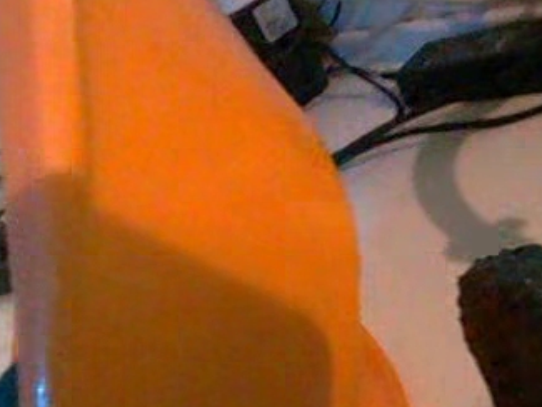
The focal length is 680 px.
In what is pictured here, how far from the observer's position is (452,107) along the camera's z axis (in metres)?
0.482

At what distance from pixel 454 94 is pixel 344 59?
0.175 metres

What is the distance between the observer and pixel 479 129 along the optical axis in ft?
1.454

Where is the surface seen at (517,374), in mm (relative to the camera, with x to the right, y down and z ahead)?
(31, 22, 83)

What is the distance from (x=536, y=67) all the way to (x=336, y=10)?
23.8 cm

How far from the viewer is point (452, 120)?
46.7 centimetres

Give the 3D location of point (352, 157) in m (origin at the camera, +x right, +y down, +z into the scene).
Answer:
(0.060, -0.034, 0.491)

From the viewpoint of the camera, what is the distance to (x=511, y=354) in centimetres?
8.6

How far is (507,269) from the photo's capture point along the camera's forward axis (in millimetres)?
94

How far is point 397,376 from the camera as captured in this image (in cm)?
29.5

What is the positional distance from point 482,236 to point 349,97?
10.97 inches

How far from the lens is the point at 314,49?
0.639 m

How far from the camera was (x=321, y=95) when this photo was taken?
64.5 centimetres

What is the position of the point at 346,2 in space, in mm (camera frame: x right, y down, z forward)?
(68, -184, 608)

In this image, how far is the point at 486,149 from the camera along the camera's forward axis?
1.375 feet
